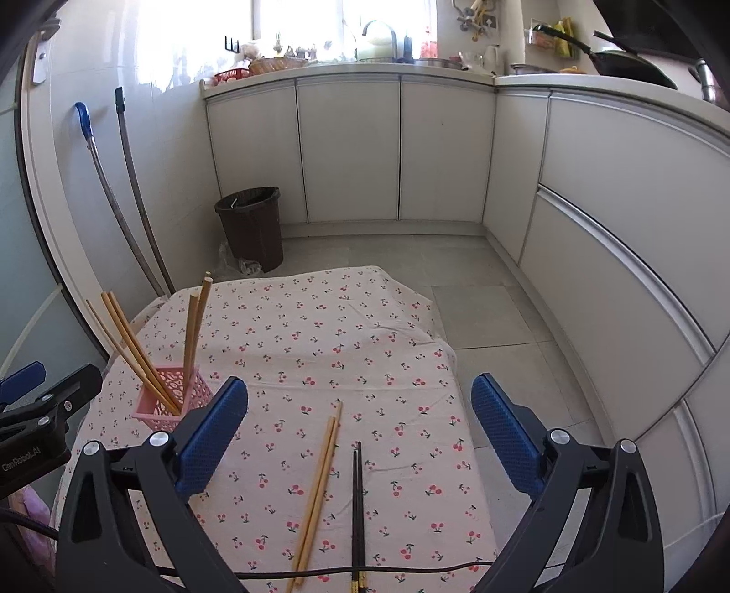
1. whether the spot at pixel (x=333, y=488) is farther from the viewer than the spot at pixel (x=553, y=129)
No
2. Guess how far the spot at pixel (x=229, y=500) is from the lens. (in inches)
Around 9.3 in
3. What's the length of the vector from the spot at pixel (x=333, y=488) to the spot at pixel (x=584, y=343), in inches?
Around 27.1 in
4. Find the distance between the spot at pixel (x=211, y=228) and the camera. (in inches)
Around 41.4 in
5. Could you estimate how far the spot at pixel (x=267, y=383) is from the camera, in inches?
Around 14.6 in
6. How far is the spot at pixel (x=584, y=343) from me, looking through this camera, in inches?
Around 21.8 in
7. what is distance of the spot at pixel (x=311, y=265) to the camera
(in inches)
Around 43.4 in
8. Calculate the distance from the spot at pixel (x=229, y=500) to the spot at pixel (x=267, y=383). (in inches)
Around 7.0 in
